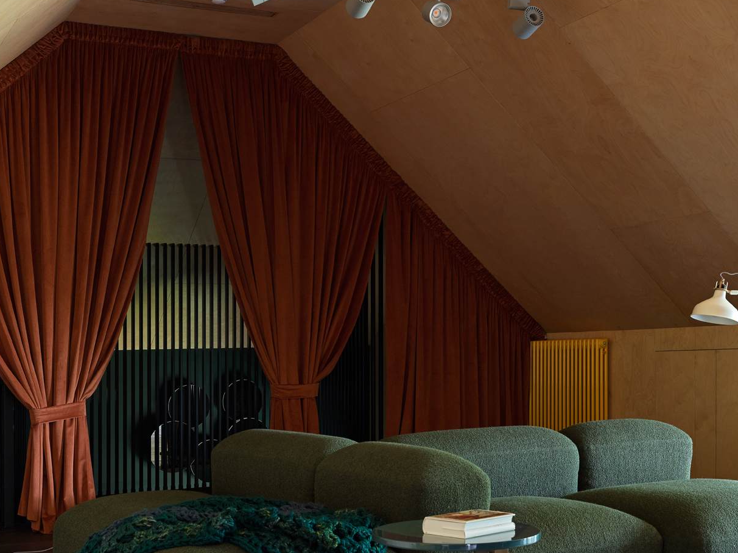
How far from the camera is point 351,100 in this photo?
7.23 meters

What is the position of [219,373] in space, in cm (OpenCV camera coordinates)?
(-104, 68, 717)

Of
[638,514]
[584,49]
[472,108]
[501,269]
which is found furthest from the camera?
[501,269]

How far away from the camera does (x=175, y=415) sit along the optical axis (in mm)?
6952

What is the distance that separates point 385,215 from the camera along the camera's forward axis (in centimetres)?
776

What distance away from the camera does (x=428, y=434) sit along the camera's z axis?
14.4 feet

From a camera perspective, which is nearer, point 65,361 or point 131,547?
point 131,547

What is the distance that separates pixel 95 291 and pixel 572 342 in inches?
134

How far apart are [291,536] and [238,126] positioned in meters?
4.33

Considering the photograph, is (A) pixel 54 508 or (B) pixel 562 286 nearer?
(A) pixel 54 508

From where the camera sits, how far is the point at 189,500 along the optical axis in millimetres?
3959

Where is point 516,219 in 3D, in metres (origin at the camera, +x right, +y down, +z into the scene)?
(1.00, -0.38, 7.05)

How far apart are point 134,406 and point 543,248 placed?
2980 millimetres

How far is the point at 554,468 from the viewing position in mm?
4406

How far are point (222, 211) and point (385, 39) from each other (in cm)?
164

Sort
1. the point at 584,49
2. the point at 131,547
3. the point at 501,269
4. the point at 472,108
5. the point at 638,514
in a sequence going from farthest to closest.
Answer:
the point at 501,269 → the point at 472,108 → the point at 584,49 → the point at 638,514 → the point at 131,547

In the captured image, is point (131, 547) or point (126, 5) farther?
point (126, 5)

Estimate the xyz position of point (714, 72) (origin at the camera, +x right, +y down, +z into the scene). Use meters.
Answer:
(1.64, -0.96, 4.97)

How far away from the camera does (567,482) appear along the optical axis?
14.6 feet

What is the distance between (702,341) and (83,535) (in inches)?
163

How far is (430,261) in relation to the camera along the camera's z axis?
7745mm

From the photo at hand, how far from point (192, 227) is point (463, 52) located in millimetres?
2379

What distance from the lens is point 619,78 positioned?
542 centimetres
